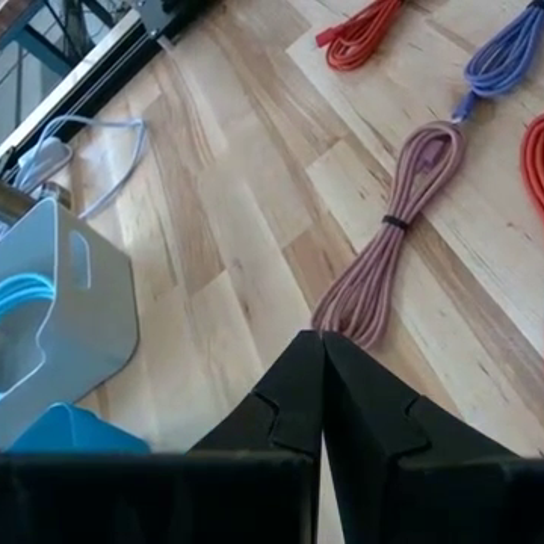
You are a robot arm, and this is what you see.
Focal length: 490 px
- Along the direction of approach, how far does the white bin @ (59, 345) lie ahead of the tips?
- 8.0 inches
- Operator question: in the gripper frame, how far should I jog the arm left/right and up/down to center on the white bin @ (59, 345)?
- 6.5 inches to the left, then 4.1 inches down
